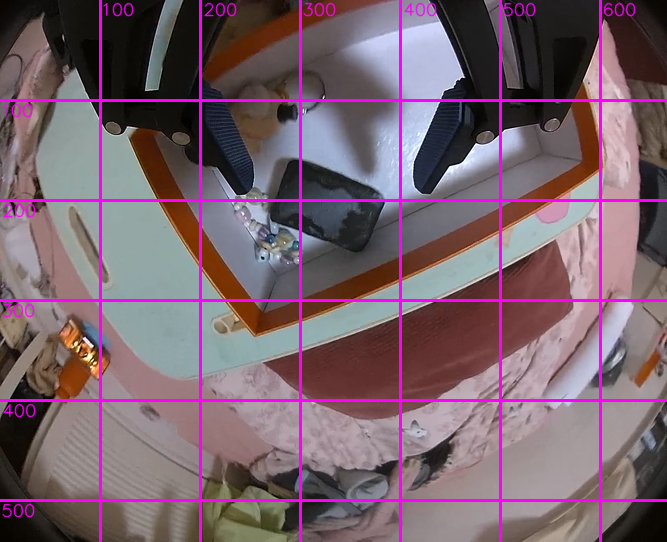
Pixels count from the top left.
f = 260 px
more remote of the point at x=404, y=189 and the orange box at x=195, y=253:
The point at x=404, y=189
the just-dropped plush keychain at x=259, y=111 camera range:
119 mm
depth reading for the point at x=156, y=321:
210 mm
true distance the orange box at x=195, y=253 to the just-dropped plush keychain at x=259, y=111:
82 mm
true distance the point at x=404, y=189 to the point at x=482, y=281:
108 mm
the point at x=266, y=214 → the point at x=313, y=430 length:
496 mm
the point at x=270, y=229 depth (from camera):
165 mm
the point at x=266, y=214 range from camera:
166 mm
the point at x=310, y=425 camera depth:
452 mm
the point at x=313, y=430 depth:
460 mm
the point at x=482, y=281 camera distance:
193 mm
